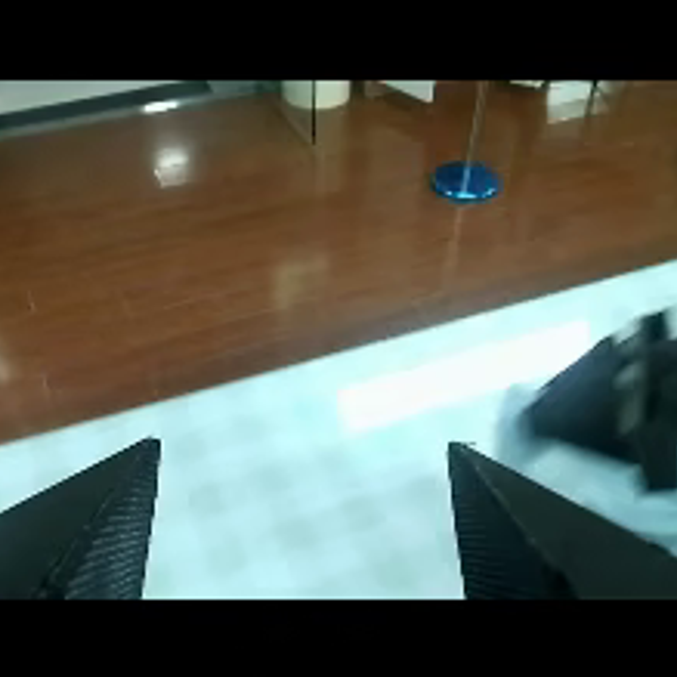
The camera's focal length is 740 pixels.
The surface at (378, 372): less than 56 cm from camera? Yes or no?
no
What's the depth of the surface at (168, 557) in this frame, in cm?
~75.8 cm
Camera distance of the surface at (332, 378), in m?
~0.936 m
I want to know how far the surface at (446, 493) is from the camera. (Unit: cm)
~82.2 cm
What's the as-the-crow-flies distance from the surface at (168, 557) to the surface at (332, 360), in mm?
~329 mm
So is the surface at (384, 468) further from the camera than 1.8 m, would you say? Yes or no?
no
